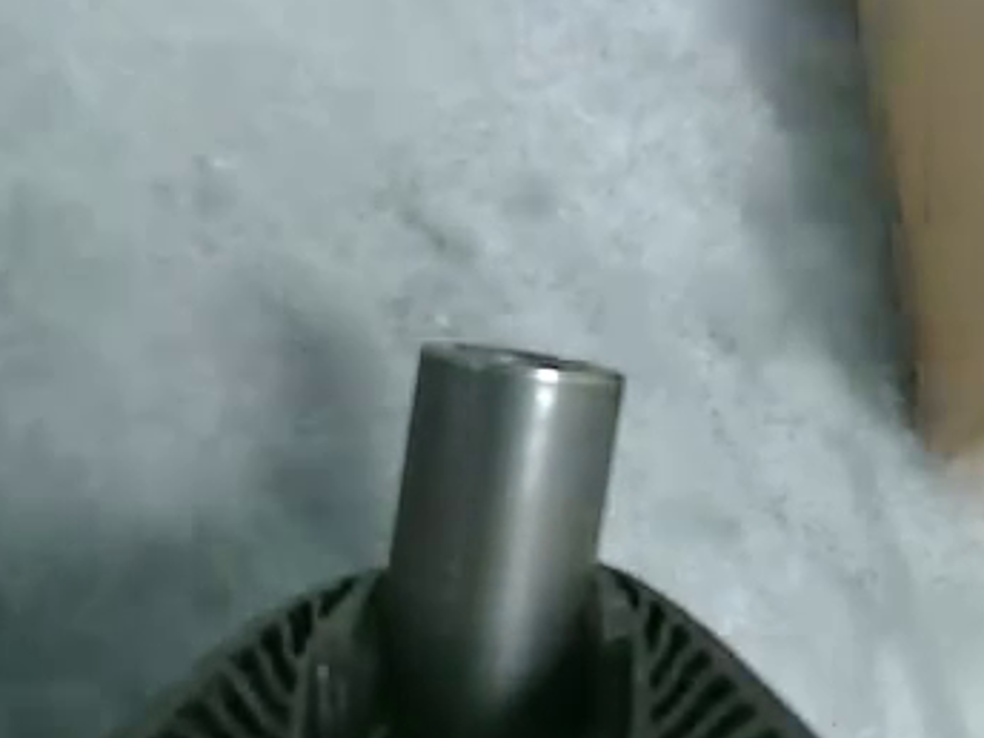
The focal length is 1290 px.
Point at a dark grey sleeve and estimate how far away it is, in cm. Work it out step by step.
Pixel: (499, 536)
Opposite edges: (393, 548), (594, 574)
Apparent span = √((594 - 393)² + (574 - 548)²) = 203 px
True span ≈ 1.9 cm
Distance = focal length · true span / apparent span = 1290 · 1.9 / 203 = 12.1 cm
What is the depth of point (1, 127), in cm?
17.5
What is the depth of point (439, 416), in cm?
11.7
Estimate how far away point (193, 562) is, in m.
0.153
